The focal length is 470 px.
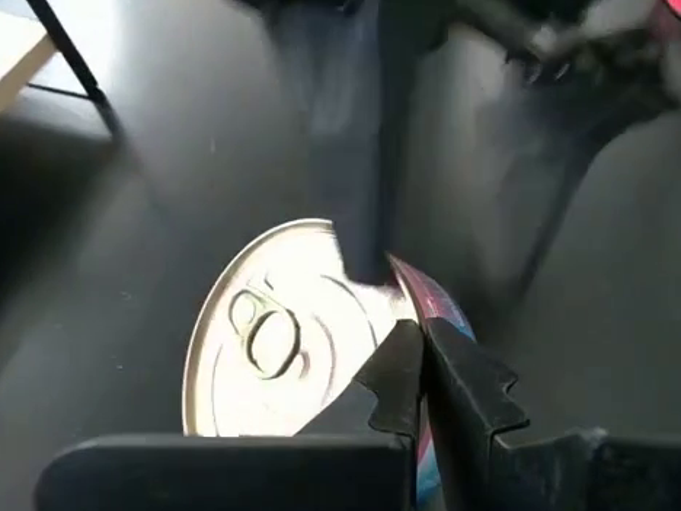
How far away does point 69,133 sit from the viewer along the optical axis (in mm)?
292

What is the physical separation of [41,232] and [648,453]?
11.28 inches

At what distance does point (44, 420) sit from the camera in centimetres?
20.7

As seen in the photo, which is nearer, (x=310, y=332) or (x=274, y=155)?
(x=310, y=332)

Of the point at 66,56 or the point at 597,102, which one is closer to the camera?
the point at 597,102

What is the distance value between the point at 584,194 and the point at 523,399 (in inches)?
8.48

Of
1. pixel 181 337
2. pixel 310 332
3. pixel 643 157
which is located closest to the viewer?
pixel 310 332

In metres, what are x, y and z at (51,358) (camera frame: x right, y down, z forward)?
(-0.128, 0.046, 0.221)

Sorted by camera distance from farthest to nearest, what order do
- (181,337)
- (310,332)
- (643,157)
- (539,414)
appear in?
(643,157) → (181,337) → (310,332) → (539,414)

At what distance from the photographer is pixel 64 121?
29.7cm

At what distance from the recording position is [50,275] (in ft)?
0.796

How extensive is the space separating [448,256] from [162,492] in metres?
0.208

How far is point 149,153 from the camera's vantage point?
0.918 ft

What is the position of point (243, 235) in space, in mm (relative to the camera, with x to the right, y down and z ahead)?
(-49, -10, 247)

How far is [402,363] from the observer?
0.260 feet

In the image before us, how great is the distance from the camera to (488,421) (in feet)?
0.198

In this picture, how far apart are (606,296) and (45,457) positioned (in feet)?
0.834

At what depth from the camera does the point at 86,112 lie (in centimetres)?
30.1

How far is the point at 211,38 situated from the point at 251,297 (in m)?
0.250

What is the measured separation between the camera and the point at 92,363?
21.8 centimetres

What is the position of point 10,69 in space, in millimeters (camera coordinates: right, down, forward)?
(-169, -96, 257)

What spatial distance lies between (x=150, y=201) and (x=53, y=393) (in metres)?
0.104

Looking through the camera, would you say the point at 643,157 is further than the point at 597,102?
Yes
